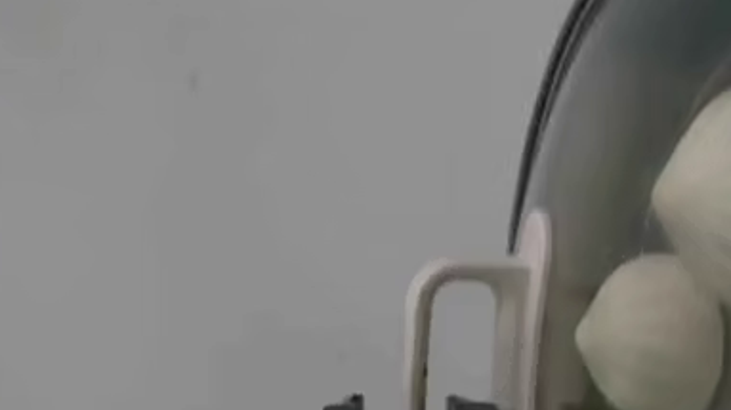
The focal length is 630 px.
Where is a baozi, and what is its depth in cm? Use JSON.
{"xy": [649, 330], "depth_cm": 25.9}
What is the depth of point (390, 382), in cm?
54.2
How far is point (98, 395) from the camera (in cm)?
53.0
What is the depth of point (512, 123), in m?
0.510
